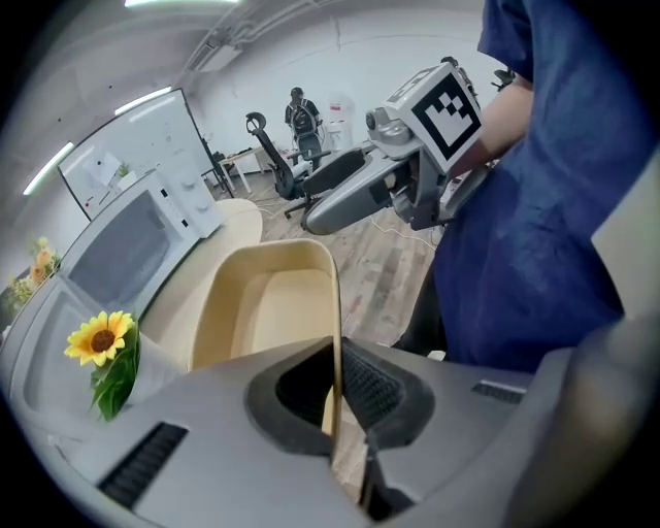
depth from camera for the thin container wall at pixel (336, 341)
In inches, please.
about 4.1 inches
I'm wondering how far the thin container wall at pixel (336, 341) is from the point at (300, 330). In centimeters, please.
about 5.4 centimeters
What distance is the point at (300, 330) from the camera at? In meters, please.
about 0.144 meters
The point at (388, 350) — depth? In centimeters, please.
about 8.4 centimeters
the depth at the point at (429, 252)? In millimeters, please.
about 1160 millimeters
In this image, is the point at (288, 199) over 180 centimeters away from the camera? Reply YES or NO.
NO
